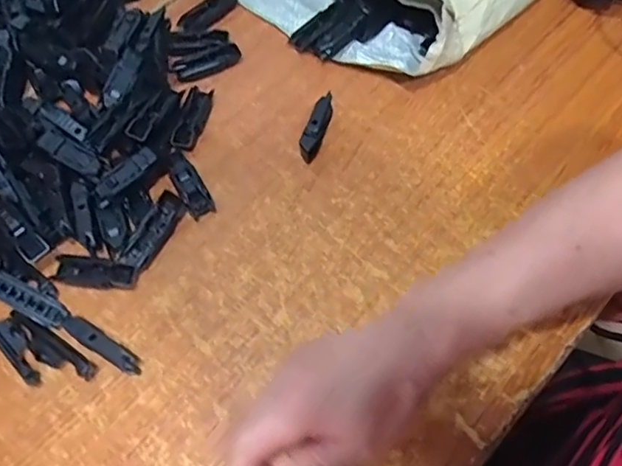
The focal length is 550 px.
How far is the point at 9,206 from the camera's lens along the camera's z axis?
44.3cm

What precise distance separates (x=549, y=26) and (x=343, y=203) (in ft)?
0.943

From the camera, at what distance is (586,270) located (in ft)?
1.009

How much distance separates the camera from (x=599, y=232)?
0.989 feet

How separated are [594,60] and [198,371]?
453 millimetres

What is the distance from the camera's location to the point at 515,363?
0.395 meters

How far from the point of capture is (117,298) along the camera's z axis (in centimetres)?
42.8

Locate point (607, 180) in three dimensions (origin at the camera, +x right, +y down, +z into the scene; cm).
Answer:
(16.4, -2.9, 30.4)

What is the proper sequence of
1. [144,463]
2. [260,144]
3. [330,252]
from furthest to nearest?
1. [260,144]
2. [330,252]
3. [144,463]

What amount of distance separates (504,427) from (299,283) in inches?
7.03

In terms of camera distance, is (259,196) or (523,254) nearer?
(523,254)

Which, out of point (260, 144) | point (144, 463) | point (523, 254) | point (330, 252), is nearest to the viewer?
point (523, 254)

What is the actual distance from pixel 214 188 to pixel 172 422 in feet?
0.633

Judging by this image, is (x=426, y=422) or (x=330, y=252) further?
(x=330, y=252)

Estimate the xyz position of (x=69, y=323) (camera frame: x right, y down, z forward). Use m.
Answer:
(-0.178, 0.067, 0.405)

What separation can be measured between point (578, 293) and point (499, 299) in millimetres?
48

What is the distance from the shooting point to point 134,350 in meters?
0.410

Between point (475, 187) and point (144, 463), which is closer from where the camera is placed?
point (144, 463)

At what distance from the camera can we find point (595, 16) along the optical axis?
1.778ft

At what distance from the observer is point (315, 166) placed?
1.572 ft

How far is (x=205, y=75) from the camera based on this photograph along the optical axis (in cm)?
53.1

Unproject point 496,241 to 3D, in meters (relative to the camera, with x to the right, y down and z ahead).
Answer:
(0.107, 0.005, 0.318)

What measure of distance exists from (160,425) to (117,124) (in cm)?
24.7
